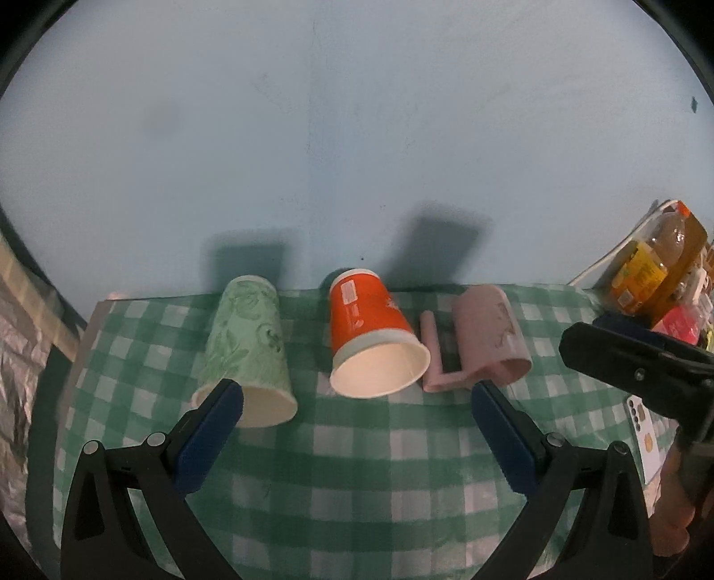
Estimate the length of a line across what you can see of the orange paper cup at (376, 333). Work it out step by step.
True span: about 7.0 cm
Edges: (331, 334), (413, 333)
Span in the image = sqrt((413 - 331)^2 + (334 - 333)^2) = 82 px
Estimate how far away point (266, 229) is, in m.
0.262
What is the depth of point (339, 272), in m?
0.320
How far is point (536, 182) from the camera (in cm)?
23.2
